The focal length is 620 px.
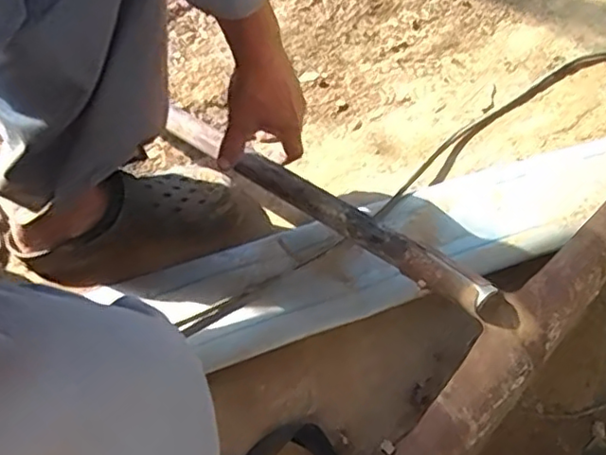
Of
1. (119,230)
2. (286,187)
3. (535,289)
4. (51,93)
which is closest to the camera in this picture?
(535,289)

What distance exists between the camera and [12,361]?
0.823ft

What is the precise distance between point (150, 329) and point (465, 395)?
31.1 cm

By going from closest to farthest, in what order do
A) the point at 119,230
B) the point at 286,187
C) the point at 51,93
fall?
the point at 51,93, the point at 286,187, the point at 119,230

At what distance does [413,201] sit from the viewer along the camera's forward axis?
753 mm

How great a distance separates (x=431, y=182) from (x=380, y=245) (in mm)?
212

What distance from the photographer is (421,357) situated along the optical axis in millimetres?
677

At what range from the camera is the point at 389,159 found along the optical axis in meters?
0.827

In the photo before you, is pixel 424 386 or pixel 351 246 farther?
pixel 351 246

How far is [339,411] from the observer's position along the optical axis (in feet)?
2.117

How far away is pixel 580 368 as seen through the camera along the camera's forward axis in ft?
2.065

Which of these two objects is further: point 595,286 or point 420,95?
point 420,95

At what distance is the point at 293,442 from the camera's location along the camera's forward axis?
2.044 ft

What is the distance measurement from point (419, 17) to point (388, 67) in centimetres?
13.0

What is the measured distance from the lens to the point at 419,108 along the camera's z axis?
0.901m

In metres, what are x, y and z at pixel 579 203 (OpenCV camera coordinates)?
(0.340, -0.031, 0.715)

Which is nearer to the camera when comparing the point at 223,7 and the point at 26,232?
the point at 223,7

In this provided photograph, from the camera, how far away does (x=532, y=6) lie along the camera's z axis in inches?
39.86

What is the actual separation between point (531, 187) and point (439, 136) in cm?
15.7

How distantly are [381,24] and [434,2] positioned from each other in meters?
0.101

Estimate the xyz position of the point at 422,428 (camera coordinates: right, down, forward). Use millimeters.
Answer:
(99, 166, 487)

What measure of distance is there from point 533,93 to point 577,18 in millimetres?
200

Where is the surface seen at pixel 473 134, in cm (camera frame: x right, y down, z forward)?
(23.8, -12.8, 83.9)
